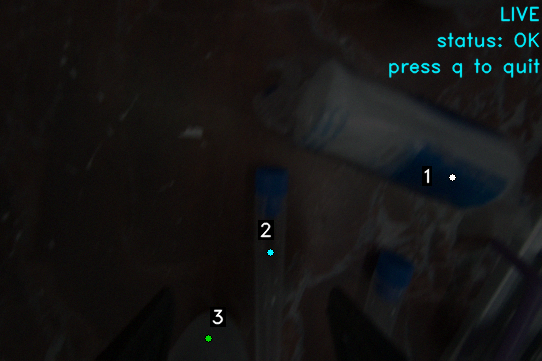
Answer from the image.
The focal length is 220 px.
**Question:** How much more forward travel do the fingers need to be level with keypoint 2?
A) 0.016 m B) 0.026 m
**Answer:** B) 0.026 m

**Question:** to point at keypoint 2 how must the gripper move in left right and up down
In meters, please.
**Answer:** right by 0.011 m / up by 0.001 m

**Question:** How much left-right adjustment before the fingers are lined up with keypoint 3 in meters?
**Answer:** left by 0.020 m

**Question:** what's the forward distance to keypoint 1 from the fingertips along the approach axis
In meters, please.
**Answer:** 0.007 m

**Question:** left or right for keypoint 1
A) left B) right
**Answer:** B) right

